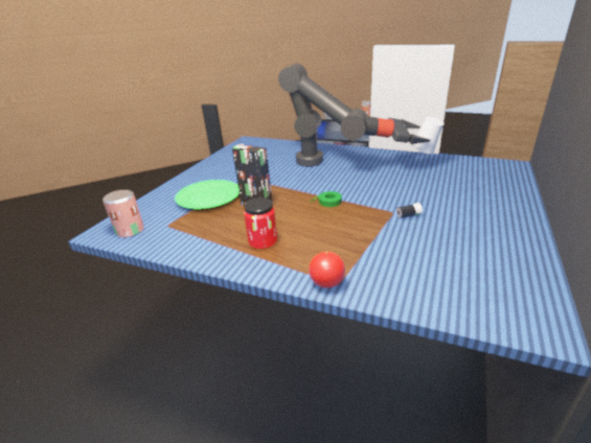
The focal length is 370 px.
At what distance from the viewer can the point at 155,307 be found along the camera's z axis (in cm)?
192.6

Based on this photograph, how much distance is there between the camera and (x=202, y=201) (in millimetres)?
1157

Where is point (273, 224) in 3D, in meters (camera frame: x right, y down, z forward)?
(-0.053, 0.006, 0.899)

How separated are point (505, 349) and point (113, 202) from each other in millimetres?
928

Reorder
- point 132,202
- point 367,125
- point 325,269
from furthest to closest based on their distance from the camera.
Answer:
point 367,125
point 132,202
point 325,269

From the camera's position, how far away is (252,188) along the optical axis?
107.1cm

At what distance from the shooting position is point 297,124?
50.91 inches

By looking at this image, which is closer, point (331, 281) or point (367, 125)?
point (331, 281)

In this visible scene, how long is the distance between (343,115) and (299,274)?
58.2 centimetres

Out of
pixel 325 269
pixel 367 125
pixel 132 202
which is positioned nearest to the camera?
pixel 325 269

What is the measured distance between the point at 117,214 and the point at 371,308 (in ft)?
2.240

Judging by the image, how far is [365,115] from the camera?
3.839 feet

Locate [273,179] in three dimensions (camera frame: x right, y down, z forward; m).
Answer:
(-0.075, -0.147, 1.282)

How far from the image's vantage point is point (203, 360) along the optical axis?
63.58 inches

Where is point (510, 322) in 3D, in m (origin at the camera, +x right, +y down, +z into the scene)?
(0.399, 0.187, 0.664)

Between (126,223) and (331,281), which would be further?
(126,223)

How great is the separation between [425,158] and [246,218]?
0.810 metres

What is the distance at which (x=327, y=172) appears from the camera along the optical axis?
1302 millimetres

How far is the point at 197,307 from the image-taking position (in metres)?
1.905

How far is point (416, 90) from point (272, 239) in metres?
1.491

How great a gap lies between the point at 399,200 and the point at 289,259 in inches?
16.75

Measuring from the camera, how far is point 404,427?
4.259 feet
